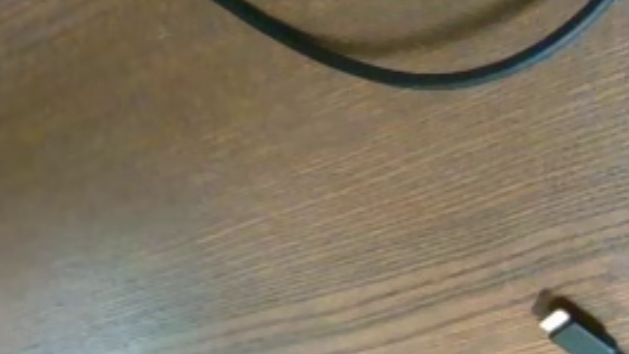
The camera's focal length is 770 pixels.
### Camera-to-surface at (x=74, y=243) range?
The surface at (x=74, y=243) sits about 34.4 centimeters away.

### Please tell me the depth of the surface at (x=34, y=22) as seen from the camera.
It's roughly 30.5 centimeters from the lens.

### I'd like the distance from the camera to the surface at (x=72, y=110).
The surface at (x=72, y=110) sits about 31.7 centimeters away.

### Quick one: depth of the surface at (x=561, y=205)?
It's roughly 27.6 centimeters from the lens.

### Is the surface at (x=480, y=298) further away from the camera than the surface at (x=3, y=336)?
No

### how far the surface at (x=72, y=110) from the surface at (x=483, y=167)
Estimated: 16.6 centimeters.

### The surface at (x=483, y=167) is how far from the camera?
It's 27.8 centimeters away.

